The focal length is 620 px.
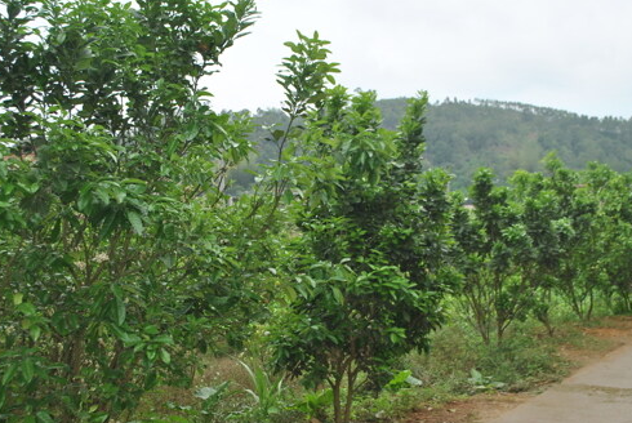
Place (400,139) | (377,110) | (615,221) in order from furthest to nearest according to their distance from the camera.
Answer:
(615,221) > (400,139) > (377,110)

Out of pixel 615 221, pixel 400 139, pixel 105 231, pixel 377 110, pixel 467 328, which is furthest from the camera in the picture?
pixel 615 221

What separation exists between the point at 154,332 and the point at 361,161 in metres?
1.74

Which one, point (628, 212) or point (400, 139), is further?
point (628, 212)

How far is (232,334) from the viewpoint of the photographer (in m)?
3.59

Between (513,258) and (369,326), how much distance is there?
4.43m

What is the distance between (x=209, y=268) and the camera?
344cm

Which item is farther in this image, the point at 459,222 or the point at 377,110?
the point at 459,222

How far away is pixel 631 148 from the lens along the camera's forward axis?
195ft

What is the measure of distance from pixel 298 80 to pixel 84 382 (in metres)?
2.26

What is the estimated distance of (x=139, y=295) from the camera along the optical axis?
9.93ft

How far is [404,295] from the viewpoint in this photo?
511 cm

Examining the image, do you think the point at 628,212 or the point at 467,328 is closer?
the point at 467,328

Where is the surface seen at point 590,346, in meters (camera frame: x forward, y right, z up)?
(10.48, 4.58, -2.25)

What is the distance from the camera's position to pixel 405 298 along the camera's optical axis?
16.9 feet

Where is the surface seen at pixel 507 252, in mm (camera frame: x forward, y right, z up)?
(8880, 2729, -577)

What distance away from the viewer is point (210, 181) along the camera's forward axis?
12.5 feet

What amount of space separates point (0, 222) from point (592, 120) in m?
72.6

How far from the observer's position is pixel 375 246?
559 centimetres

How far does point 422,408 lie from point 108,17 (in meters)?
5.14

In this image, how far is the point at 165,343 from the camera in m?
2.90

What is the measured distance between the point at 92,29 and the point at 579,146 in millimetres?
60462

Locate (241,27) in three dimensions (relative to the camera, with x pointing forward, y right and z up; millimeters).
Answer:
(3667, -445, 1102)
